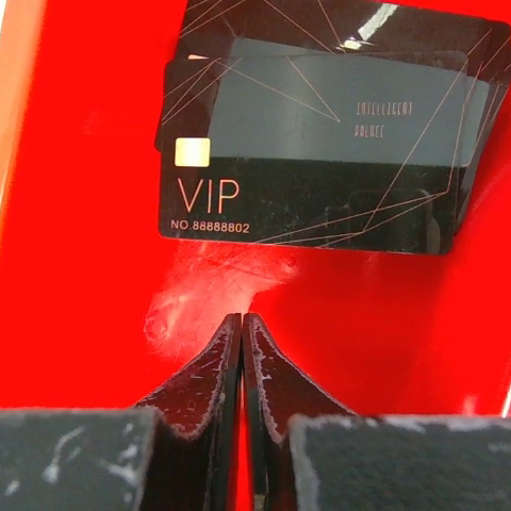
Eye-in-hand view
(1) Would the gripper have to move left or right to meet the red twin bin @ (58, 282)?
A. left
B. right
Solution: A.
